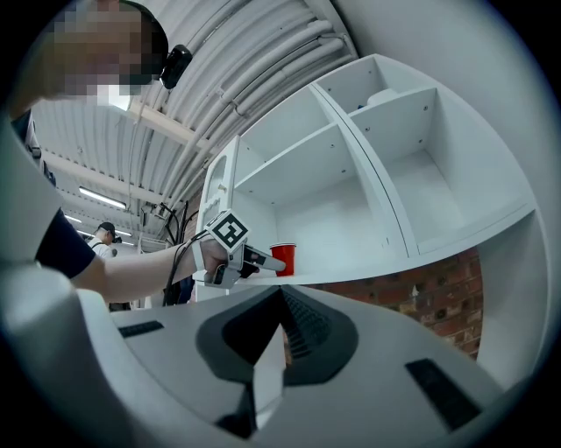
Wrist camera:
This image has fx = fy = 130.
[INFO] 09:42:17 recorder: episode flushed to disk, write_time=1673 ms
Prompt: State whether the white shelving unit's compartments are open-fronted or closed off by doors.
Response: open-fronted

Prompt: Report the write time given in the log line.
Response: 1673 ms

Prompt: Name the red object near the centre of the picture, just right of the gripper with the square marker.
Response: a red cup

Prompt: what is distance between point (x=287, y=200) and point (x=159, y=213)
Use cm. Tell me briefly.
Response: A string stretched from point (x=287, y=200) to point (x=159, y=213) would measure 331.7 cm.

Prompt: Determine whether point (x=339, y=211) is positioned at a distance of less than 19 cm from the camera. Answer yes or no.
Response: No

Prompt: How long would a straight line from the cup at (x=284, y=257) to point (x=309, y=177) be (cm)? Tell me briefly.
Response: A string stretched from the cup at (x=284, y=257) to point (x=309, y=177) would measure 28.4 cm.

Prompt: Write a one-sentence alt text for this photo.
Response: A fisheye view of a person using a hand-held gripper by a red cup in a white shelving unit, with a brick wall below.

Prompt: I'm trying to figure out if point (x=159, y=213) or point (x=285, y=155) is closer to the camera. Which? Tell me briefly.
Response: Of point (x=159, y=213) and point (x=285, y=155), the camera is closer to point (x=285, y=155).

